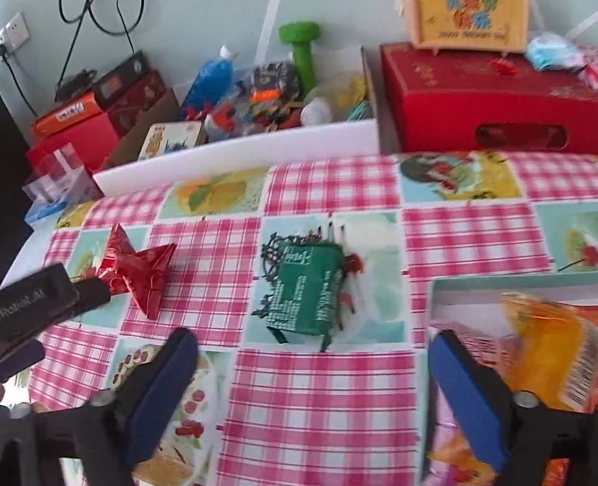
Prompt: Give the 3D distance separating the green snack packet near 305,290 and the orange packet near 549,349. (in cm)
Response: My estimate is 15.7 cm.

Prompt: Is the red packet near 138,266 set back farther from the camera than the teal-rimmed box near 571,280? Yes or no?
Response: Yes

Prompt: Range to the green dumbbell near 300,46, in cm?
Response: 49.7 cm from the camera.

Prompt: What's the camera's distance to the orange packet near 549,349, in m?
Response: Looks like 0.109 m.

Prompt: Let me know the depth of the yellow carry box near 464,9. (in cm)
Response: Estimated at 35.9 cm.

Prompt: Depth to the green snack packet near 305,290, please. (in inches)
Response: That's 8.7 in.

